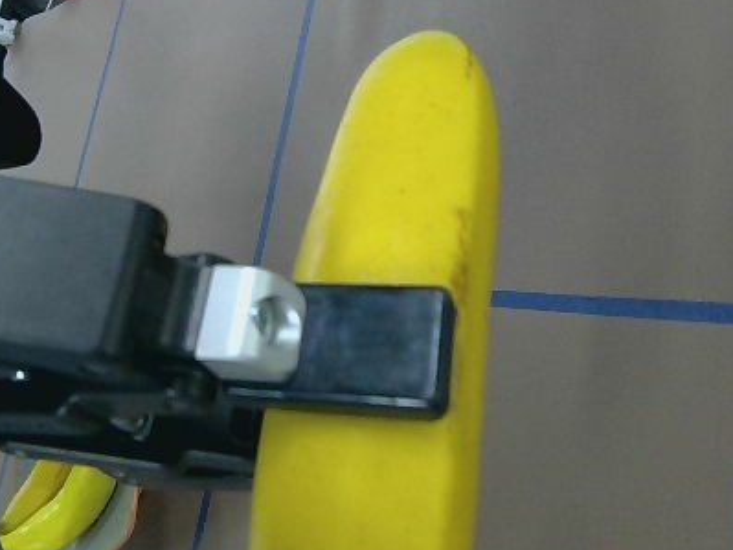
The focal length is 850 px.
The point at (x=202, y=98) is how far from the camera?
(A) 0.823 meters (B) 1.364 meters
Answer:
A
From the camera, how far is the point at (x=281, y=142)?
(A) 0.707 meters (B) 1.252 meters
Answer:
A
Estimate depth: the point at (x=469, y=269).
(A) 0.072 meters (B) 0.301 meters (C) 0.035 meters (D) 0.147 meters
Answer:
D
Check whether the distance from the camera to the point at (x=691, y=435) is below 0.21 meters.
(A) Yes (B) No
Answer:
B
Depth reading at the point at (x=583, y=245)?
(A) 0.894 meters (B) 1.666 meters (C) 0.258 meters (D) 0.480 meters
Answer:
D
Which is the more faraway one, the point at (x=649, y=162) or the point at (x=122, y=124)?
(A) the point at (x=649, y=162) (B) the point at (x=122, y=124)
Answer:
B
